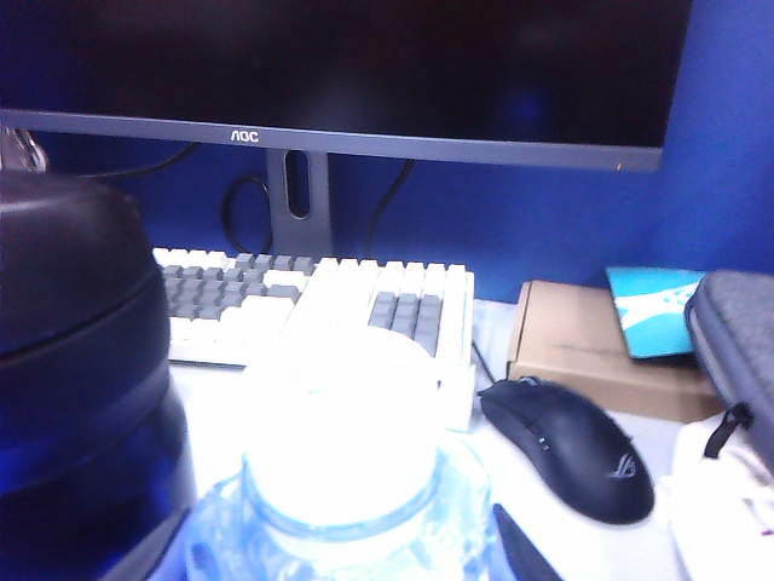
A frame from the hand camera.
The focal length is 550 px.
<question>Which is the far one, the black mouse at (587, 460) or the keyboard? Reply in plain English.</question>
<answer>It would be the keyboard.</answer>
<question>What's the grasp width for the black mouse at (587, 460)? Reply in plain English.</question>
<answer>Around 5.4cm across.</answer>
